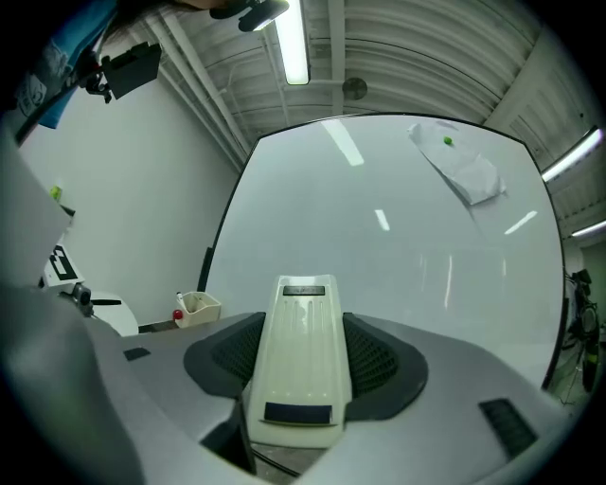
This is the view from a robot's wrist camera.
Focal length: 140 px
Q1. At which pixel can you see the board, and how far away, in centimetres?
A1. (398, 255), 25 cm

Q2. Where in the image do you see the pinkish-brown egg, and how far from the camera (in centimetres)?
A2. I can't spot any pinkish-brown egg.

